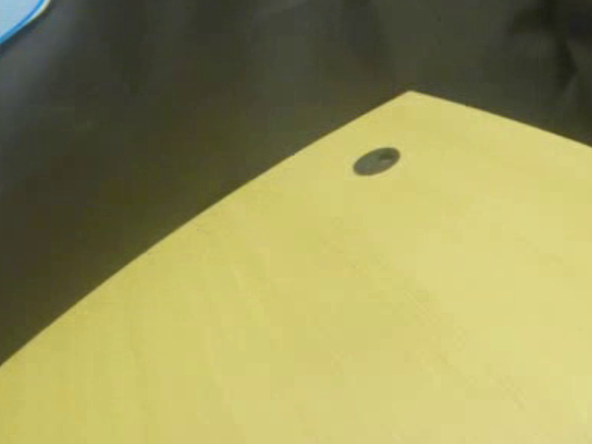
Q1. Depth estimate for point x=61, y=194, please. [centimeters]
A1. That's 57.4 centimeters.

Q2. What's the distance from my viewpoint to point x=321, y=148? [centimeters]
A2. I'd estimate 62.8 centimeters.

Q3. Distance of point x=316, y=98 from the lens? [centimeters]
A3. I'd say 61.7 centimeters.

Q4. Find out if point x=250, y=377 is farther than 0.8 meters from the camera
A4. No.

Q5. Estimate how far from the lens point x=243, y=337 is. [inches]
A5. It's 15.5 inches away.

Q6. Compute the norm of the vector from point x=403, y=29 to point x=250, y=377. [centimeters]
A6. Approximately 50.6 centimeters.

